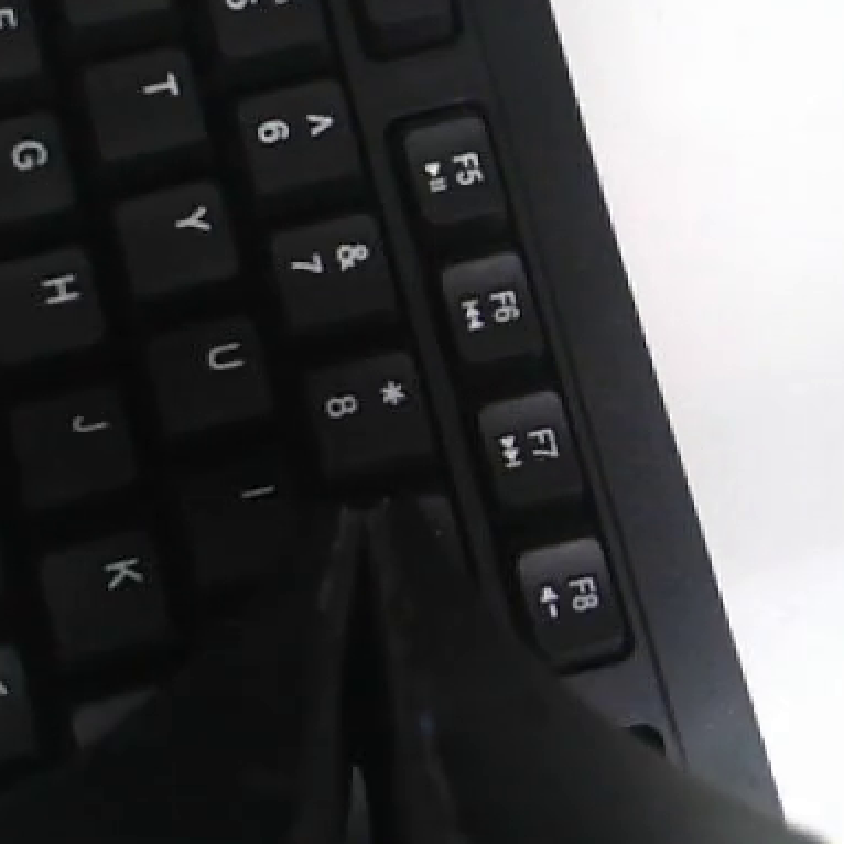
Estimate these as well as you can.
Prompt: The keyboard near x=42, y=225: how far in front of the fingers, along the direction the hand points?
Response: approximately 4.0 centimetres

Prompt: Relative to my fingertips, how far to the side is the keyboard near x=42, y=225?
Response: left 4.1 centimetres

Prompt: wrist cam: the keyboard near x=42, y=225 above or below the jaws' center line, how far
Response: up 3.7 centimetres

